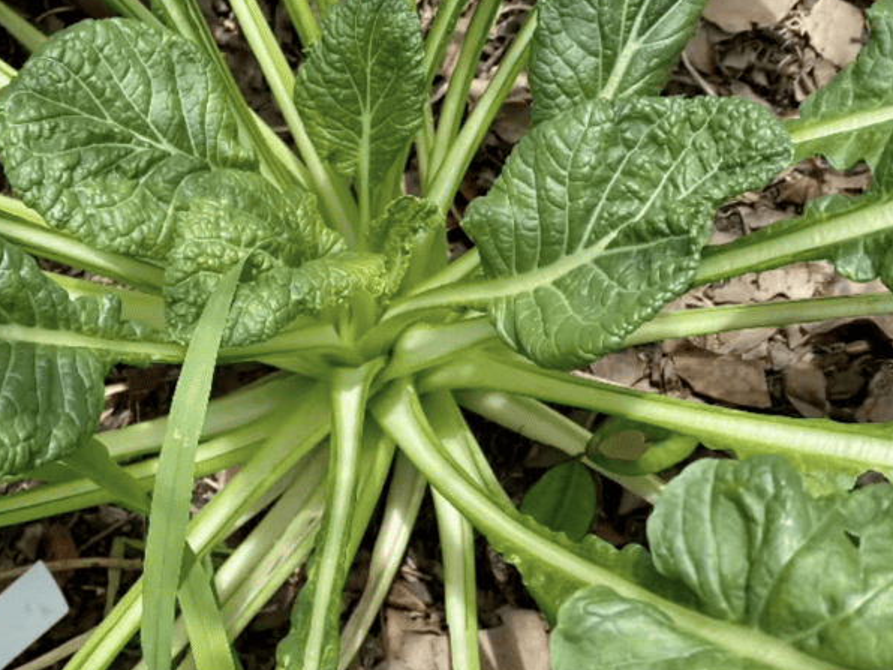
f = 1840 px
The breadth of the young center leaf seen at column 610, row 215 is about 7 cm.
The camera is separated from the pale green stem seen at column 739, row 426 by 63 cm.
